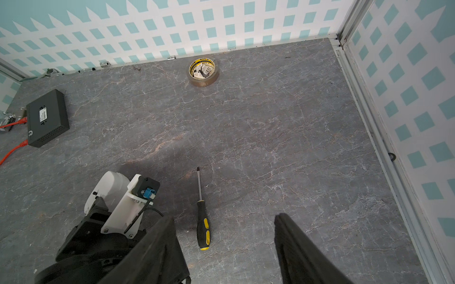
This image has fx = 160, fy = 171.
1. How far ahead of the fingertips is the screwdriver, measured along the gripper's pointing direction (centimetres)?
13.9 cm
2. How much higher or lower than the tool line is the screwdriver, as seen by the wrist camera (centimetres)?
down: 20.7 cm
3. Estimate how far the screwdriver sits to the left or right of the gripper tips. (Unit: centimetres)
left: 4.3 cm
